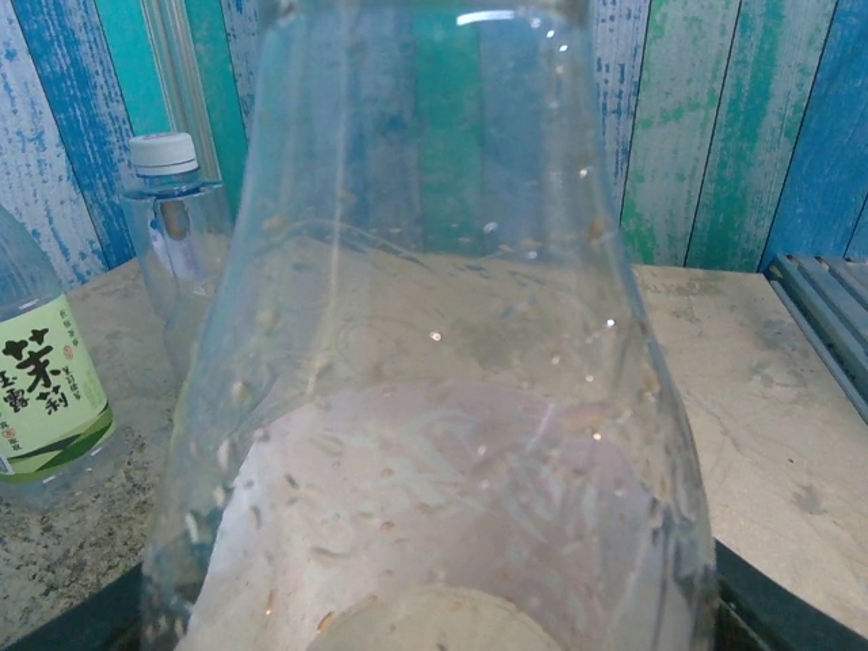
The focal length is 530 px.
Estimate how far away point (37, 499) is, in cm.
28.7
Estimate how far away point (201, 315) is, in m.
0.320
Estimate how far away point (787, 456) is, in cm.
32.1
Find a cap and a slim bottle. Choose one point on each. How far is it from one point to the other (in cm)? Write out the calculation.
Cap: at (158, 155), depth: about 28.0 cm
Slim bottle: at (179, 220), depth: about 29.5 cm
Gap in the image plane: about 3.2 cm
Depth gap = 29.5 - 28.0 = 1.5 cm
Straight-line distance = sqrt(gap in the image plane^2 + depth gap^2) = sqrt(3.2^2 + 1.5^2) = 3.5 cm
